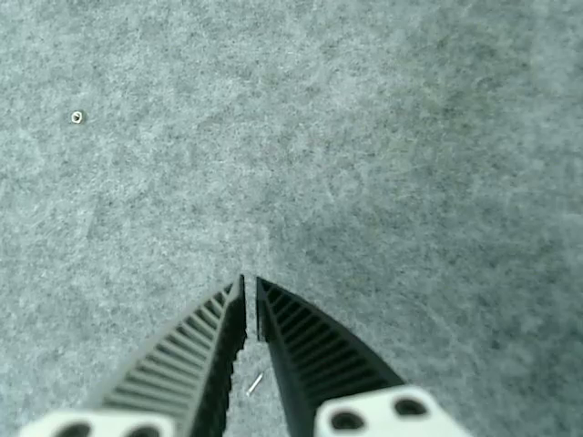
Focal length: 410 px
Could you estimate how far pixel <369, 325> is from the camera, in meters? Around 0.152 meters.
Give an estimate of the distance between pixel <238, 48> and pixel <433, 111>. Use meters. Around 0.084 meters.
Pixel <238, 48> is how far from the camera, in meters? Around 0.173 meters.
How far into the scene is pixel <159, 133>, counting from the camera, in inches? Around 6.9 inches.
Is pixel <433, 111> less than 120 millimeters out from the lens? Nope.
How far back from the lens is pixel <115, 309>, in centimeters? Around 17.1 centimeters.
